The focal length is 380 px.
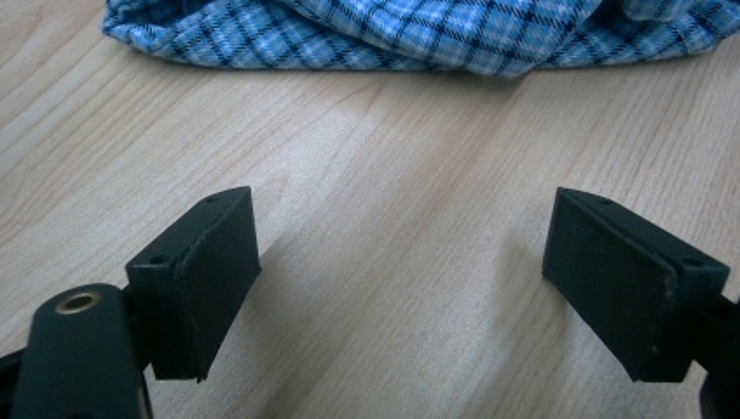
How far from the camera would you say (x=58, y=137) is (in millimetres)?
122

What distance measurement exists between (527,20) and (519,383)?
0.333 ft

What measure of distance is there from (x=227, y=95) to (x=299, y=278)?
71 millimetres

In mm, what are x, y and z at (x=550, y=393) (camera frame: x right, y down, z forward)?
(43, 44, 91)

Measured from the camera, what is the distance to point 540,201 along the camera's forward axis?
0.371 ft

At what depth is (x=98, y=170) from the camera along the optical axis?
0.385ft

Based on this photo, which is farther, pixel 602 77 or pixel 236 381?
pixel 602 77

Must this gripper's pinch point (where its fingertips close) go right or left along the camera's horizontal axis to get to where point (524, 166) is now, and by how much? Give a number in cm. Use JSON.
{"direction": "right", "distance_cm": 3.8}

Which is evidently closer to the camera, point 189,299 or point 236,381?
point 189,299

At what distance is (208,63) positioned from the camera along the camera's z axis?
135mm

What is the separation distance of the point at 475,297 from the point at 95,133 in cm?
13.0

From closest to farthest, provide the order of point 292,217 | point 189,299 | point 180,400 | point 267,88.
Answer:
point 189,299, point 180,400, point 292,217, point 267,88

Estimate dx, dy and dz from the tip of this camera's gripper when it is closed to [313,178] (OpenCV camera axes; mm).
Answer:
(-27, -11, 5)

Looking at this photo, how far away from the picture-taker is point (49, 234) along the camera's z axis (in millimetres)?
108

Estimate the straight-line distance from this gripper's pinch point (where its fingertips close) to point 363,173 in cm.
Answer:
1.8

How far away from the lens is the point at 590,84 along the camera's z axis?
13.3 cm

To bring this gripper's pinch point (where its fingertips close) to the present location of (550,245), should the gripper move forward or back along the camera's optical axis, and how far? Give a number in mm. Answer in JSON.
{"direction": "back", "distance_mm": 19}

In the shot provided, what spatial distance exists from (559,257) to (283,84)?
0.337 ft

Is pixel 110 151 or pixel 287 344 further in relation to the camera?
pixel 110 151

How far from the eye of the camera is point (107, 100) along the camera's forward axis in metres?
0.129

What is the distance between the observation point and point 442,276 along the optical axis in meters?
0.103

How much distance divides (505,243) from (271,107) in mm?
87

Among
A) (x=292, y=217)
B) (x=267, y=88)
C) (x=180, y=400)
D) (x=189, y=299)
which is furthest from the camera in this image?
(x=267, y=88)

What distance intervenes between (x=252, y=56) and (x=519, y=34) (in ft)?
0.291

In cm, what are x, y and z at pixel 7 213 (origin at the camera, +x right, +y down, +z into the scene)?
(-10.6, 0.1, 11.1)

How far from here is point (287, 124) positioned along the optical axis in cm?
12.5

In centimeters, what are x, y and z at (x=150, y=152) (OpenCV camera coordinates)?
(-7.0, -1.8, 12.0)
